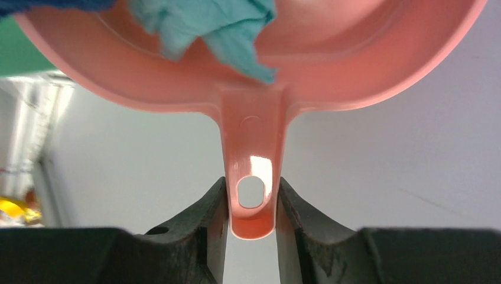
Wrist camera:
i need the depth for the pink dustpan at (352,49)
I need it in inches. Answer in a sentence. The pink dustpan at (352,49) appears at a camera distance of 4.0 in.
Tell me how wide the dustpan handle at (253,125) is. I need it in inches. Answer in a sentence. The real-world width of the dustpan handle at (253,125) is close to 1.0 in.
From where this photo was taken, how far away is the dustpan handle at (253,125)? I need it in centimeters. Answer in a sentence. From the lens, the dustpan handle at (253,125) is about 10.2 cm away.
